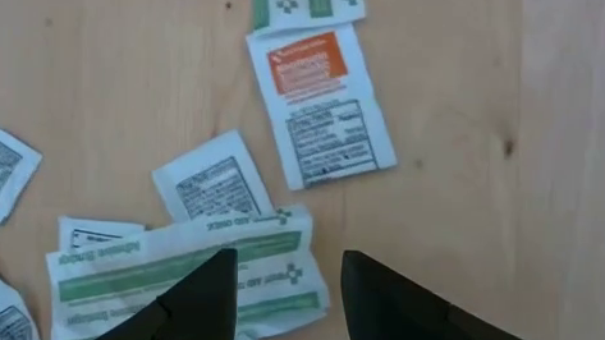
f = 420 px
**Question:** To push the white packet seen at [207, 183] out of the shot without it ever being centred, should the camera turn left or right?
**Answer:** right

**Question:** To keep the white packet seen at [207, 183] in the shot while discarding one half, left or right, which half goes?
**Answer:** right

